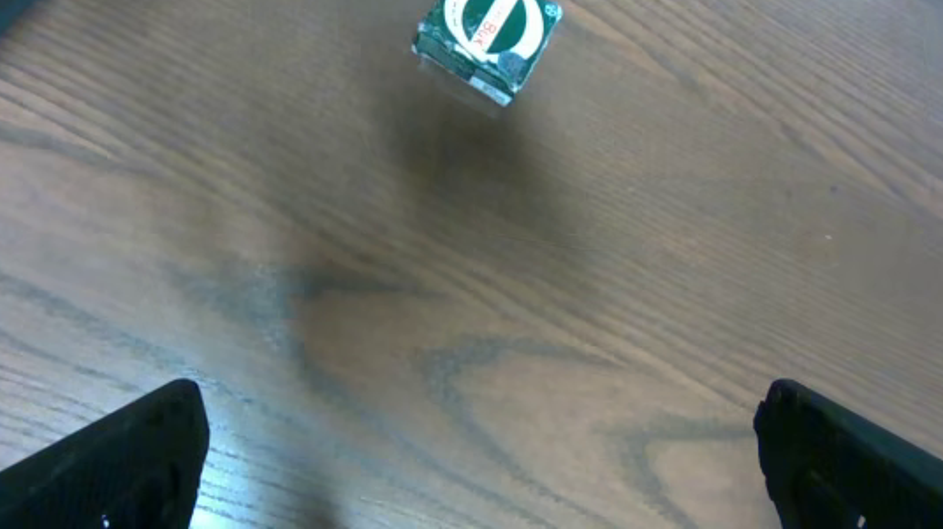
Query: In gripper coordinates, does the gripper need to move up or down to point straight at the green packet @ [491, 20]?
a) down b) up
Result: b
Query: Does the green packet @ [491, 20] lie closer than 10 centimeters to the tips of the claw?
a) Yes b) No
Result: b
